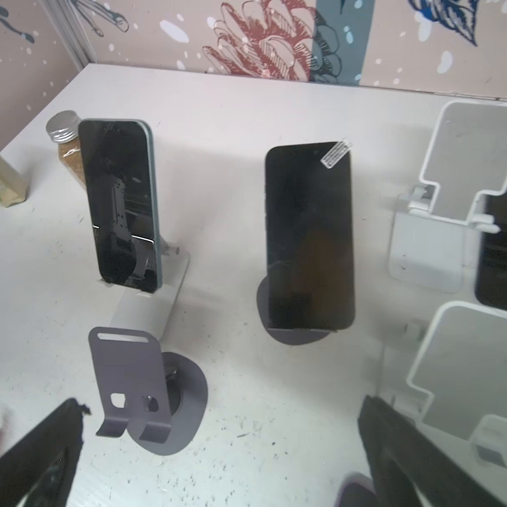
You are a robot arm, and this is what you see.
To drop the empty grey phone stand at (136,385) out of the shot soonest, which way should the camera pan, right or left?
=> right
Of the left or right border of the picture, which does the empty grey phone stand at (136,385) sit nearer to?
=> left
